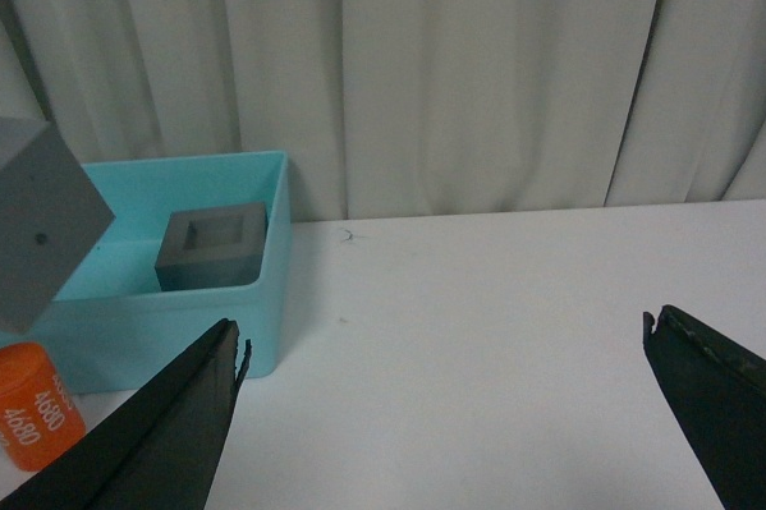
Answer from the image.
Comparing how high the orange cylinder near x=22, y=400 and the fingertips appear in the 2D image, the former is lower.
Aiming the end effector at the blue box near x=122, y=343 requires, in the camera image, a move down.
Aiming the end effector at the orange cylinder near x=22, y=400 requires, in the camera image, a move down.
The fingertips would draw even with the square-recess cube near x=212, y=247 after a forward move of 28.8 cm.
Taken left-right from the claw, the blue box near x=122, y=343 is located 20.4 cm left.
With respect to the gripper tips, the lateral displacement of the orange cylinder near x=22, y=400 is 23.8 cm left.
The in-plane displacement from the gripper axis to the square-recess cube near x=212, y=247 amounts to 15.6 cm left and 17.9 cm down.
